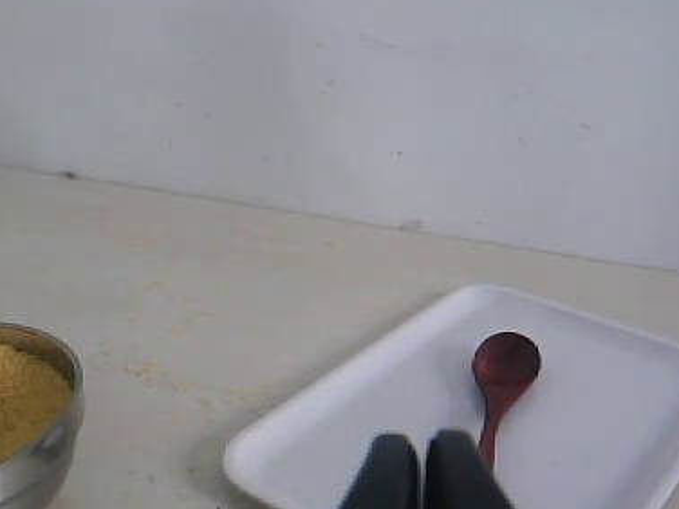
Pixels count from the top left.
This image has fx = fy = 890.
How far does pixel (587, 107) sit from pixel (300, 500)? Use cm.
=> Looks like 35 centimetres.
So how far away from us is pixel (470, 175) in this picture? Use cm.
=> About 68 centimetres.
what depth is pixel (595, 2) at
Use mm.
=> 586 millimetres from the camera.
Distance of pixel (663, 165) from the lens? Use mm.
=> It's 620 millimetres away.
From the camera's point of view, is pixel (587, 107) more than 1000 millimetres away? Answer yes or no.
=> No
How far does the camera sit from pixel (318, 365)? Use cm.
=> Roughly 55 centimetres.
